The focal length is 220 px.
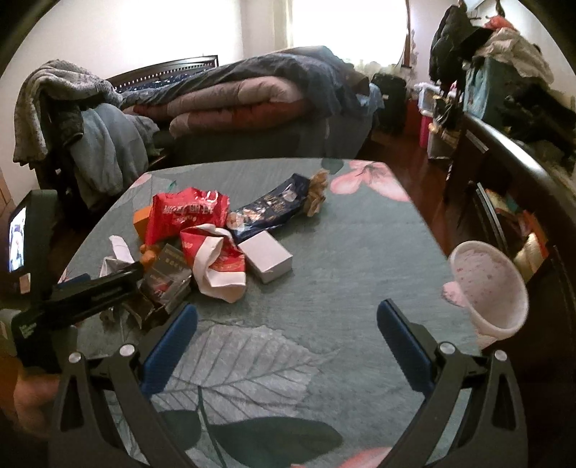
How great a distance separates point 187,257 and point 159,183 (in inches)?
11.95

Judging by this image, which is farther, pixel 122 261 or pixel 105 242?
pixel 105 242

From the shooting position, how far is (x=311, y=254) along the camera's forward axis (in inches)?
9.47

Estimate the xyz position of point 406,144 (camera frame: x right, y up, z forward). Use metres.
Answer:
(1.283, 1.038, 2.024)

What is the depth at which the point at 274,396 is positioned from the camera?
0.136 meters

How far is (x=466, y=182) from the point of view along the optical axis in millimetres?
816

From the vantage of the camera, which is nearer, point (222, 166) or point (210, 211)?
point (210, 211)

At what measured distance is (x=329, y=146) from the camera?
767mm

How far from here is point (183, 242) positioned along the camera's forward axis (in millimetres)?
198

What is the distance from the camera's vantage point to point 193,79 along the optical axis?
60.8 cm

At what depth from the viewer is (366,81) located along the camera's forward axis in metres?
0.786

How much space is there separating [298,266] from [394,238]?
0.127m

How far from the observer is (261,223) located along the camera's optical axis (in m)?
0.260

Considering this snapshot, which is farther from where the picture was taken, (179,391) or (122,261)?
(122,261)

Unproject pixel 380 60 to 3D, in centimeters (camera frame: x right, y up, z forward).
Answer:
(116.9, 227.9, 195.2)

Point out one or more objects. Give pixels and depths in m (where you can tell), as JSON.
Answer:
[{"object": "brown scrunchie", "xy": [316, 194], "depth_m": 0.283}, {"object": "small white box", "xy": [266, 256], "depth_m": 0.216}, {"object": "dark cabinet", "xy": [522, 173]}, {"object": "pink-and-white bin", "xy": [489, 288]}]

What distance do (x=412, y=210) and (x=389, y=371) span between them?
0.783ft

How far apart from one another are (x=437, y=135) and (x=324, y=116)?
1618 mm
